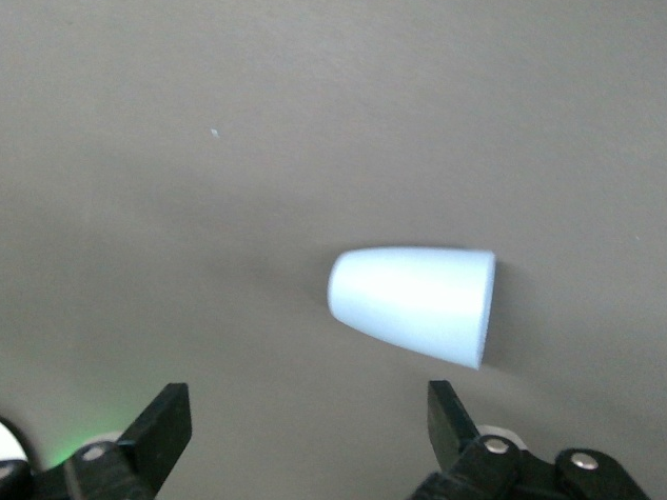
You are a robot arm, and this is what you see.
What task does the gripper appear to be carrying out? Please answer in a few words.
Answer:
Approaching a cup to grasp it
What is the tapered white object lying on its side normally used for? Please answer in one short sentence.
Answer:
It is normally used for holding a drink.
Give me the direct distance from the cup at (x=416, y=302) to point (x=175, y=403). Measure in millimetres. Format: JSON
Answer:
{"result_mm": 176}
Estimate depth: the cup at (x=416, y=302). Measure in millimetres. Format: JSON
Answer:
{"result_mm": 275}
Which is the more faraway one, point (x=175, y=403) or point (x=163, y=224)? Format: JSON
Answer:
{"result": "point (x=163, y=224)"}
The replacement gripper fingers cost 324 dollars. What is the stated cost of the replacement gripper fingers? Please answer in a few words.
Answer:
324 dollars
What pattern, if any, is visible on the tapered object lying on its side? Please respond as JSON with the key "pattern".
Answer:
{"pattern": "none, plain"}
Which object has the greater depth, point (x=113, y=64) or point (x=345, y=284)? Format: JSON
Answer:
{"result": "point (x=113, y=64)"}
